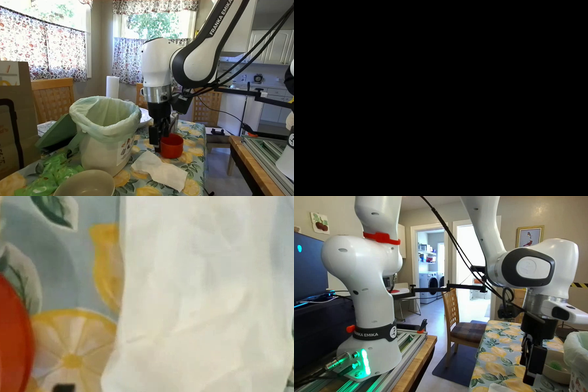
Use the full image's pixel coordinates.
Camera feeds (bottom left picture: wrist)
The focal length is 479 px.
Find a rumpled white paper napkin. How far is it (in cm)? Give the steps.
Pixel: (207, 318)
Edges: (117, 331), (293, 349)
Apparent span = sqrt((293 - 117)^2 + (349 - 331)^2) = 177 px
Actual span: about 9.7 cm
Depth = focal length * actual span / apparent span = 479 * 9.7 / 177 = 26.3 cm
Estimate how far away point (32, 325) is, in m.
0.289
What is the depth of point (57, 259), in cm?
28.4
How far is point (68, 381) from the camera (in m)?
0.295
